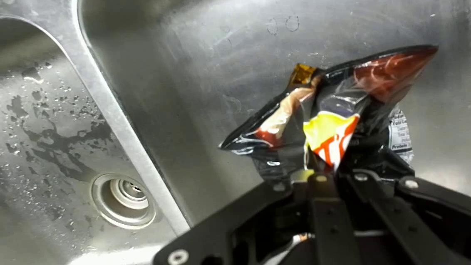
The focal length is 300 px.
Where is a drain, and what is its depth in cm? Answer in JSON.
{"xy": [122, 200], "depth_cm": 54.5}
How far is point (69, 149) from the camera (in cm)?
47.9
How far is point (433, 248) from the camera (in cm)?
8.0
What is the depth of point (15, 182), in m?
0.515
